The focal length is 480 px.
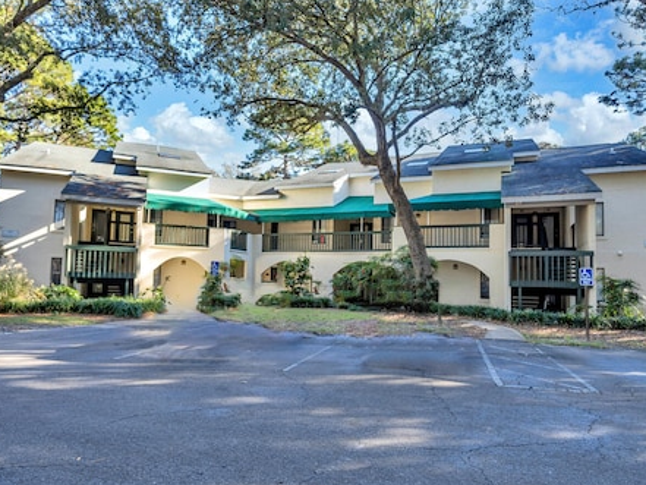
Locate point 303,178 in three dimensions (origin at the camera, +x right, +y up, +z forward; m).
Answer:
(-1.02, 3.56, 26.68)

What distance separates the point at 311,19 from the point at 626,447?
14.0m

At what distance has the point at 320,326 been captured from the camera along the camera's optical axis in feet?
46.3

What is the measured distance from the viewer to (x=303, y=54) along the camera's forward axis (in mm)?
17209

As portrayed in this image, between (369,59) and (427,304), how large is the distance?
339 inches

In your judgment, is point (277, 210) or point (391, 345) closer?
point (391, 345)

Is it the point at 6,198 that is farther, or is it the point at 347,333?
the point at 6,198

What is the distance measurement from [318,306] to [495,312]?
6.73 metres

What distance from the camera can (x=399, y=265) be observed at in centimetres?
1915

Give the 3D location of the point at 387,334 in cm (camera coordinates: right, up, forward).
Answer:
(171, -243, 1265)

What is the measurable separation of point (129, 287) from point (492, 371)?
57.4ft

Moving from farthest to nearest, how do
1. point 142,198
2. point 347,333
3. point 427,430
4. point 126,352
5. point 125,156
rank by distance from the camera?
1. point 125,156
2. point 142,198
3. point 347,333
4. point 126,352
5. point 427,430

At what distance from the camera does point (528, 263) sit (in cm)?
1823

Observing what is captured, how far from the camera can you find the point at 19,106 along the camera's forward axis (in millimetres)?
24608

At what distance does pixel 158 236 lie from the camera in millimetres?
22068

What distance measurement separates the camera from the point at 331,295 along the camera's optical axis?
2201 cm

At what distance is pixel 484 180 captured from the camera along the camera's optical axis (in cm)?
2144

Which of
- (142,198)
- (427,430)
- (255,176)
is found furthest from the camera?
(255,176)

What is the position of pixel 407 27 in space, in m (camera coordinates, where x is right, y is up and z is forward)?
(2.68, 6.75, 15.11)

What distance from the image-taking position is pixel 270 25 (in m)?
13.2

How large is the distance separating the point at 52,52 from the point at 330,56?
8418 millimetres

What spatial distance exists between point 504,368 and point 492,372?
59 cm

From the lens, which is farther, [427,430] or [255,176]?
[255,176]
